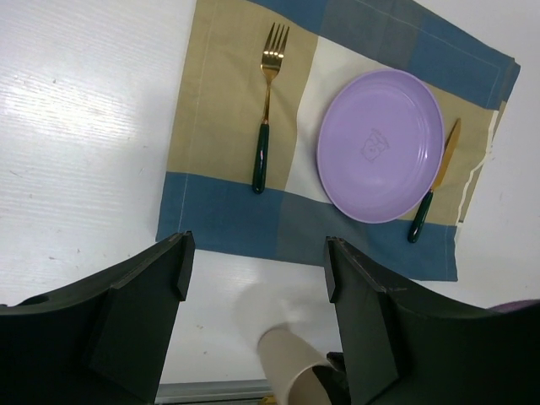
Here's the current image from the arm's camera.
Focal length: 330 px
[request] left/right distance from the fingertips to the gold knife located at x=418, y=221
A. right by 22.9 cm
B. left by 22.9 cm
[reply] A.
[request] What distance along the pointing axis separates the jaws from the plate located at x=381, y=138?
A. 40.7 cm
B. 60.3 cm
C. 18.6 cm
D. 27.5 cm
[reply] D.
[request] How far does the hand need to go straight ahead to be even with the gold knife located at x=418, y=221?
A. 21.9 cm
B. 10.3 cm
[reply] A.
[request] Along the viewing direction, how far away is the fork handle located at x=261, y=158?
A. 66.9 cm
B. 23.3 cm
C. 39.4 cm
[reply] C.
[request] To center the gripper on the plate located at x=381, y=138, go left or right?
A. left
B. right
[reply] B.
